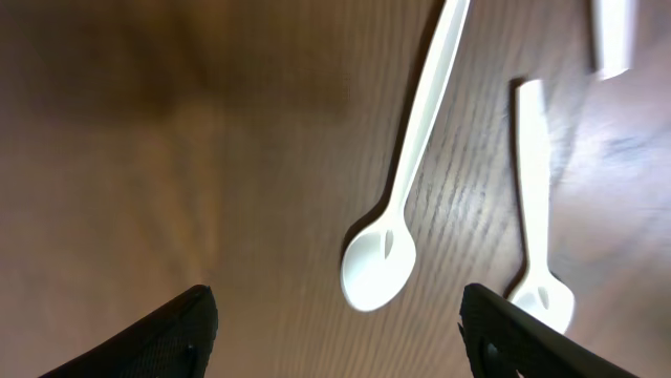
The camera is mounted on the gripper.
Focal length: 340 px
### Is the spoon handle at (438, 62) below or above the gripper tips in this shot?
The spoon handle at (438, 62) appears above the gripper tips in the shot.

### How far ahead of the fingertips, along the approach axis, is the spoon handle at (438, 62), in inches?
Still 3.2 in.

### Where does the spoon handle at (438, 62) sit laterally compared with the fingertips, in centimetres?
Maybe 4.5 cm right.

